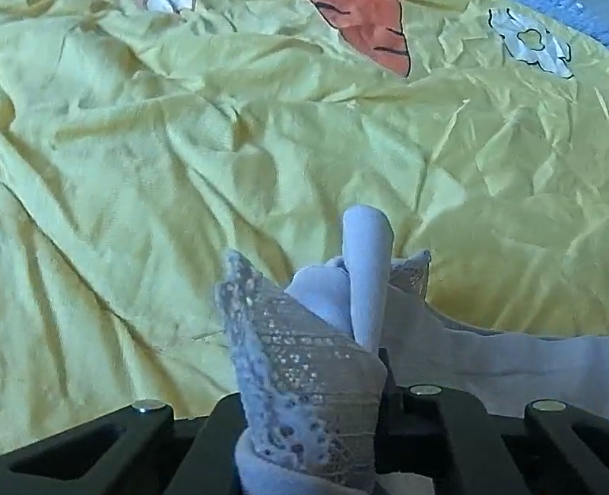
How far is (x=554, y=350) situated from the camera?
25.2 centimetres

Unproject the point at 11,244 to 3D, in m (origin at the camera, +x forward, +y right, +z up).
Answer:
(0.202, -0.115, 0.000)

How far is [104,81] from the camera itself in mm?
261

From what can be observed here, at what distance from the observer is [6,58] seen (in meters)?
0.251

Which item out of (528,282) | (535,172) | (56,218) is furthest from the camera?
(535,172)

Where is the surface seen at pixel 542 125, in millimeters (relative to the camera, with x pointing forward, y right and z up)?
(390, 176, 91)

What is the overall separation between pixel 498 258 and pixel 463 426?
216 millimetres

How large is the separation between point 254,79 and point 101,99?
87 millimetres

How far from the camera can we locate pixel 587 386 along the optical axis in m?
0.245

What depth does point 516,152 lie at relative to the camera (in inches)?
13.56

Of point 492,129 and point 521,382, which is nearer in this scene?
point 521,382

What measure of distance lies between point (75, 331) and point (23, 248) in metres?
0.042

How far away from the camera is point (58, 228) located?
213mm

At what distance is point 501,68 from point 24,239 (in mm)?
371

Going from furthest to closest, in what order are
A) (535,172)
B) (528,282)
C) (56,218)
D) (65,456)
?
(535,172), (528,282), (56,218), (65,456)

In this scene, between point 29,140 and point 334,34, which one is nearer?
point 29,140

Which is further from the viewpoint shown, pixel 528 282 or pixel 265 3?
pixel 265 3

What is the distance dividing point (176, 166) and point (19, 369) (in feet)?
0.374

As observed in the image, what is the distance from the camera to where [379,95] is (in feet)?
1.078

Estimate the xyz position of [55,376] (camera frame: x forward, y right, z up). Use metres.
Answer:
(0.180, -0.087, -0.045)

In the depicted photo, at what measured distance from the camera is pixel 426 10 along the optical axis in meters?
0.442

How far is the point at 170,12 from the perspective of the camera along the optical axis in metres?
0.322

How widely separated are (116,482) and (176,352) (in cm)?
13.4
